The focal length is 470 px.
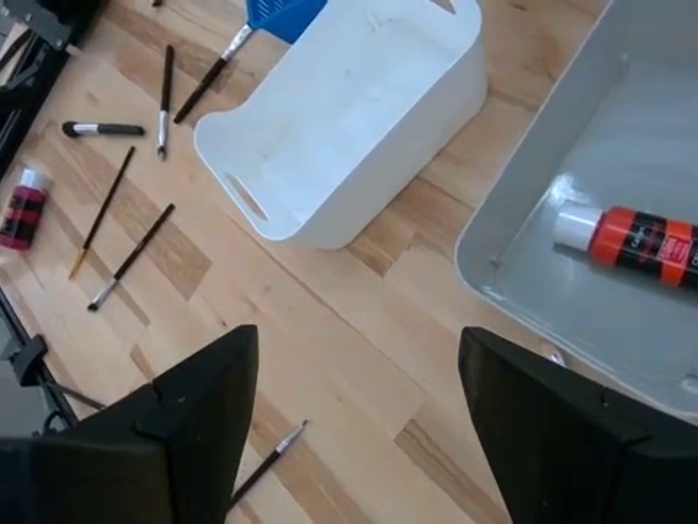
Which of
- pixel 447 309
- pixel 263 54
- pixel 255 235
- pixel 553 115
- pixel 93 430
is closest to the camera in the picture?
pixel 93 430

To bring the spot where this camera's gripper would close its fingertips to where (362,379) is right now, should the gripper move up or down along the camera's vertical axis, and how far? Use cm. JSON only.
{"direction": "down", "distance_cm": 6.9}

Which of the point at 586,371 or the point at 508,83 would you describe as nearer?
the point at 586,371

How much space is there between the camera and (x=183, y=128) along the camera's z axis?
19.20 inches

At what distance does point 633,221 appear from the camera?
10.77 inches

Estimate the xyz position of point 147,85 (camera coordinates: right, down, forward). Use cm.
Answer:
(-23.2, -20.3, 52.7)

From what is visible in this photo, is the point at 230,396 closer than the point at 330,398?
Yes

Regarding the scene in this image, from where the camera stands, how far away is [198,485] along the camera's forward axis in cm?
6.8

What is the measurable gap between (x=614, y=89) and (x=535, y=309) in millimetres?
153

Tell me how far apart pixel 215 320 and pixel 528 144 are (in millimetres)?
295

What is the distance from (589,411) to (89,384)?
527 mm

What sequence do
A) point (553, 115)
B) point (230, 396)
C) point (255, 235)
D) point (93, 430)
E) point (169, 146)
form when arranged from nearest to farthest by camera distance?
point (93, 430) → point (230, 396) → point (553, 115) → point (255, 235) → point (169, 146)

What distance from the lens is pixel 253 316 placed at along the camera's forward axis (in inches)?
16.06

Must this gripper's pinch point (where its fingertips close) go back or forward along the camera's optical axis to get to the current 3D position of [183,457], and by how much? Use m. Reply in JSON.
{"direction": "back", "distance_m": 0.047}

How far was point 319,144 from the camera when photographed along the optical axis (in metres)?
0.407

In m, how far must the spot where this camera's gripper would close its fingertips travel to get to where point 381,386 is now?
0.251

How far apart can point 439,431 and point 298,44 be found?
325mm

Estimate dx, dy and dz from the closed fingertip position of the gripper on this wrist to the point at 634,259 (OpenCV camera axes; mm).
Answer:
(156, -20, 165)

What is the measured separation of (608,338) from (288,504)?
10.14 inches

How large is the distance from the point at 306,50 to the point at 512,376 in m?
0.387

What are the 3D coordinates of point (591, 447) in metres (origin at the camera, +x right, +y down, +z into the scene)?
(0.032, 0.025, 0.065)

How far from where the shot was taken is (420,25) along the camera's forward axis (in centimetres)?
38.6

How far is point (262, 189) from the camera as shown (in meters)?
0.425

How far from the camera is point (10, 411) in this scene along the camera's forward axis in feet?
6.017

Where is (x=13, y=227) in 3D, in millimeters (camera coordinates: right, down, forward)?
(-410, -42, 547)

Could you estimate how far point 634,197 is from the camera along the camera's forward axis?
30.4cm
